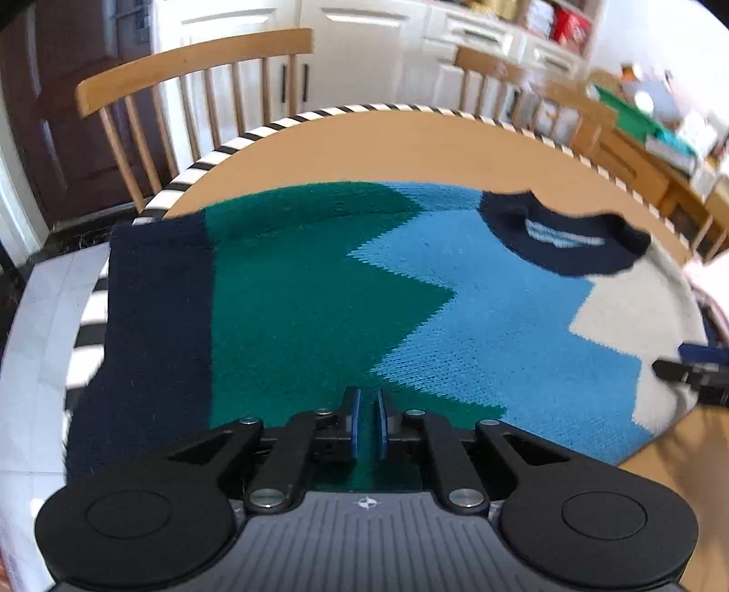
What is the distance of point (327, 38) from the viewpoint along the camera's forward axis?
0.772 m

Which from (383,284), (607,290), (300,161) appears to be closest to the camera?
(383,284)

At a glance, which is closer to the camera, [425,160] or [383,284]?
[383,284]

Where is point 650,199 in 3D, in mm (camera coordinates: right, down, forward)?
(812, -335, 683)

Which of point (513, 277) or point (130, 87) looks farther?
point (130, 87)

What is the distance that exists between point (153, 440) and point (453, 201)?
26.4 cm

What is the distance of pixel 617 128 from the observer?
0.703 meters

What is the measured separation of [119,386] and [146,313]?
0.048 meters

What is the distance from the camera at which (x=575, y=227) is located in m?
0.296

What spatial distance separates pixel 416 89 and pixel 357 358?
115.6cm

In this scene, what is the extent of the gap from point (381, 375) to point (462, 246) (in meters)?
0.121

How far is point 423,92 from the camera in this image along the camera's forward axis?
3.297ft

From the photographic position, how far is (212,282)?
7.72 inches

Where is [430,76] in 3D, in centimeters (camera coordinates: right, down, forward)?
(21.9, -82.9, 95.9)

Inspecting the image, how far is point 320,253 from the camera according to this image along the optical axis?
21.9cm

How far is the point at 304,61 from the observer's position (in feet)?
2.673

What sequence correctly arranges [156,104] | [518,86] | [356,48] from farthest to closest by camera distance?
[356,48] > [518,86] > [156,104]

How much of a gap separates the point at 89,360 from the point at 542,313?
0.973ft

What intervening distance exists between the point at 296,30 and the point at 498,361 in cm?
66.1

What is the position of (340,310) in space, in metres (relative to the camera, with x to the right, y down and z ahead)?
(-0.015, -0.003, 0.196)

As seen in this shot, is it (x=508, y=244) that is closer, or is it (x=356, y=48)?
(x=508, y=244)

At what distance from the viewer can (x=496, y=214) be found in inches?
10.64

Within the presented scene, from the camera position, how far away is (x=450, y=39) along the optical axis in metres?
0.849
